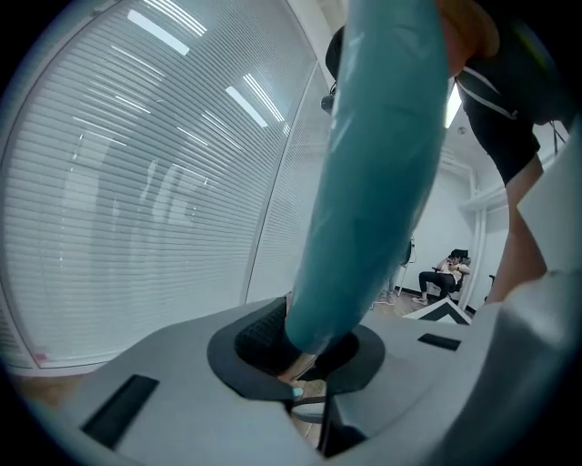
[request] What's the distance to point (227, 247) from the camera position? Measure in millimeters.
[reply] The camera is 626 mm from point (227, 247).
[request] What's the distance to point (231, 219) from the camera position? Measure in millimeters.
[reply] The camera is 609 mm from point (231, 219).
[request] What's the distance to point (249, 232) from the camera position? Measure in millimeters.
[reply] The camera is 735 mm from point (249, 232).
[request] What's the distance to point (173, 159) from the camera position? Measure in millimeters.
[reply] The camera is 325 mm from point (173, 159).
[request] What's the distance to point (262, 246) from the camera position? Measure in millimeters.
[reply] The camera is 833 mm from point (262, 246).
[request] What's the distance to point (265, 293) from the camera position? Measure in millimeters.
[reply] The camera is 1002 mm from point (265, 293).
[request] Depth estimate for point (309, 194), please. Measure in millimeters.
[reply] It's 1275 mm away.
